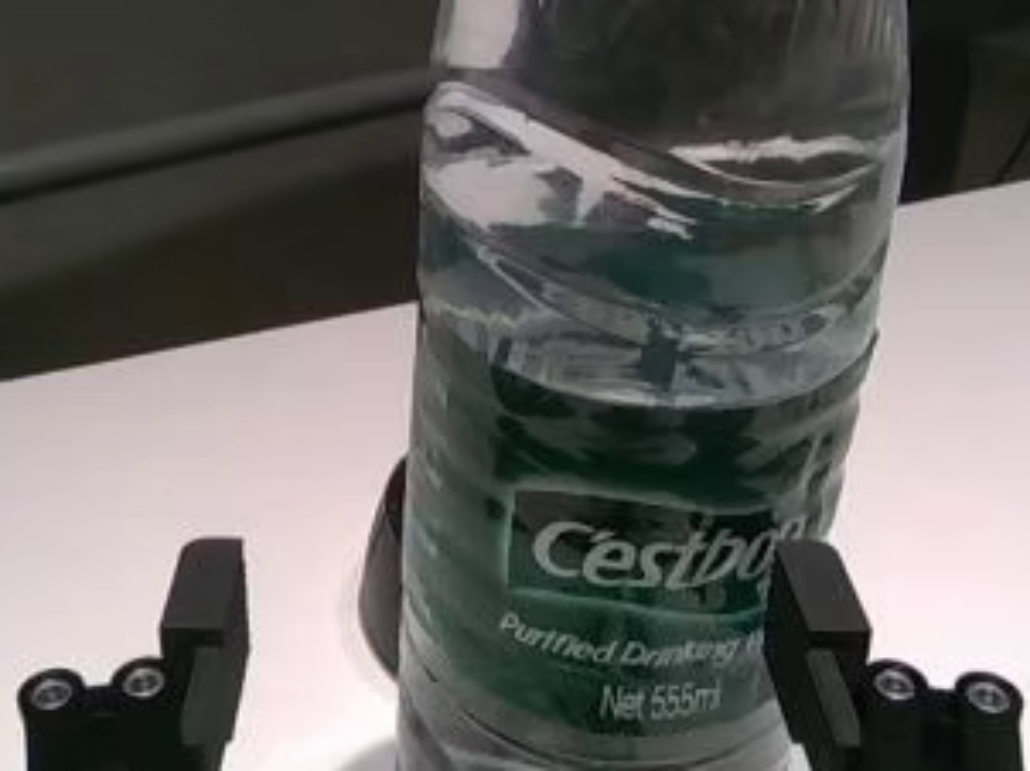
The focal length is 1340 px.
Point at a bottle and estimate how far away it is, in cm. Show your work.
Position in the image: (666, 114)
Opposite edges: (428, 112), (901, 144)
Apparent size = √((901 - 428)² + (144 - 112)²) = 474 px
Actual size ≈ 5.7 cm
Distance from the camera = focal length · actual size / apparent size = 1340 · 5.7 / 474 = 16.1 cm
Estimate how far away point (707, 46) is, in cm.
14.6
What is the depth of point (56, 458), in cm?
35.1
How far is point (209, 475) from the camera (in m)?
0.348
